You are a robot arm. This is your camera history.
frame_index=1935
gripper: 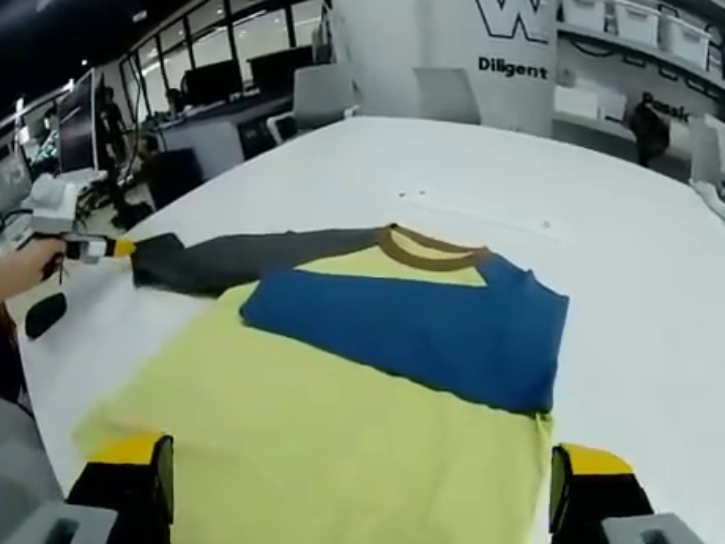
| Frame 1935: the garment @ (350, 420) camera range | 0.22 metres |
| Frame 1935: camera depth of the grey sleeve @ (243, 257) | 0.41 metres |
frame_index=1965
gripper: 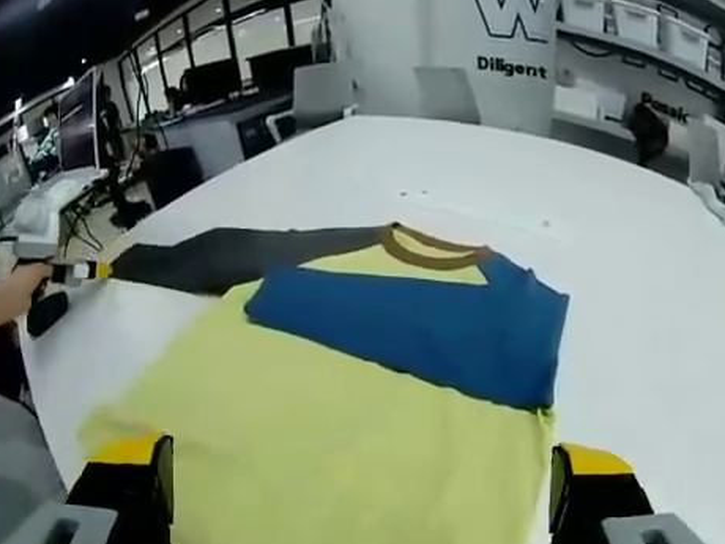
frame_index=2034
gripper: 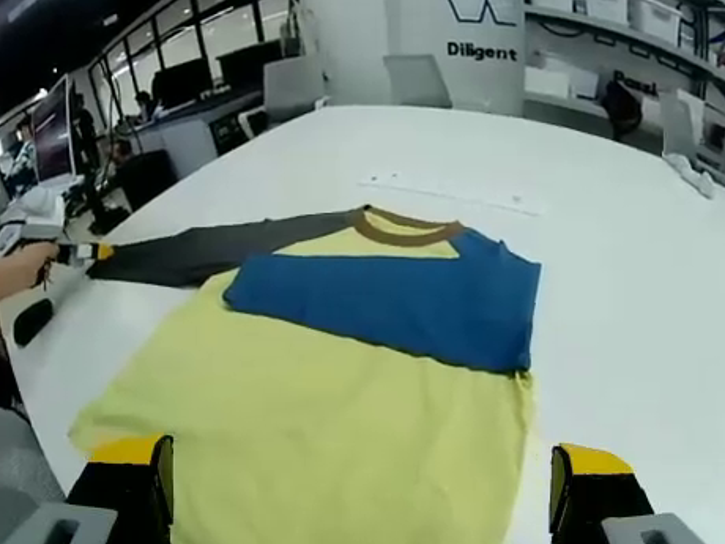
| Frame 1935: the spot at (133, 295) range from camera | 0.38 metres |
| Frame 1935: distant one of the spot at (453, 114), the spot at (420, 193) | The spot at (453, 114) |
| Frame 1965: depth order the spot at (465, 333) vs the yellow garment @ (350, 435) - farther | The spot at (465, 333) |
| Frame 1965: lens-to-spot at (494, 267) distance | 0.35 metres |
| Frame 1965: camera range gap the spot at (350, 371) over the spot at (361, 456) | 0.06 metres |
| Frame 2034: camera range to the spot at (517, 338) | 0.25 metres |
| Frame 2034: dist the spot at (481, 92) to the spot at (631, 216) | 2.25 metres |
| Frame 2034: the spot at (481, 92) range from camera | 2.18 metres |
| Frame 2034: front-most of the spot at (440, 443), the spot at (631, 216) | The spot at (440, 443) |
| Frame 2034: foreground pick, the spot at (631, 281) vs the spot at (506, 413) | The spot at (506, 413) |
